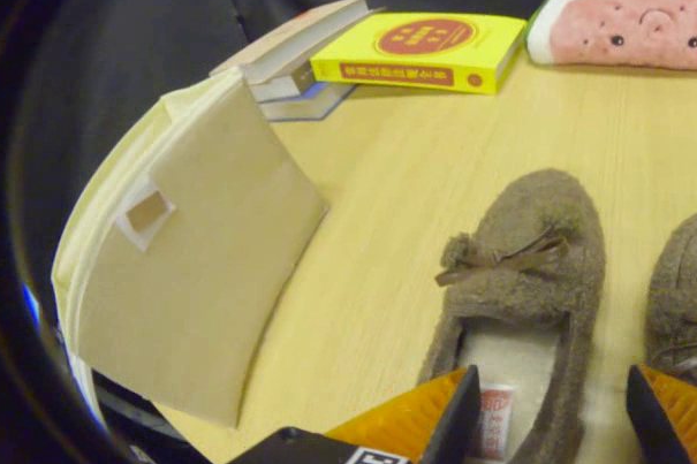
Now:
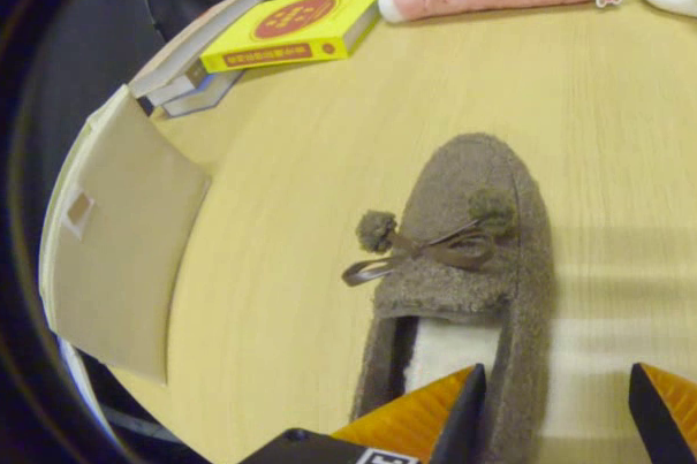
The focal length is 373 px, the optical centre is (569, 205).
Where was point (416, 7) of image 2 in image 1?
[573, 51]
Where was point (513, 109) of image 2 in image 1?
out of view
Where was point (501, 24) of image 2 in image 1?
[661, 84]
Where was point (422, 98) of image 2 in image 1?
[608, 156]
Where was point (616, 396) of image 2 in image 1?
out of view
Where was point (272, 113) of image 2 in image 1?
[407, 141]
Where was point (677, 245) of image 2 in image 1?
out of view
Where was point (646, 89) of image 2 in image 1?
out of view
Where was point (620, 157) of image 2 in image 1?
out of view
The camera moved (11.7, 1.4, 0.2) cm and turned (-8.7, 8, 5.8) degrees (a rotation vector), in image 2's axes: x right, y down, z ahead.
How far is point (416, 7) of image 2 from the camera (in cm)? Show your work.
Match in image 1: (573, 51)
Lens distortion: too large to triangulate
Estimated depth ≈ 37.3 cm
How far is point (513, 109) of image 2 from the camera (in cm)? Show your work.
Match in image 1: out of view, so can't triangulate
Estimated depth ≈ 29.7 cm
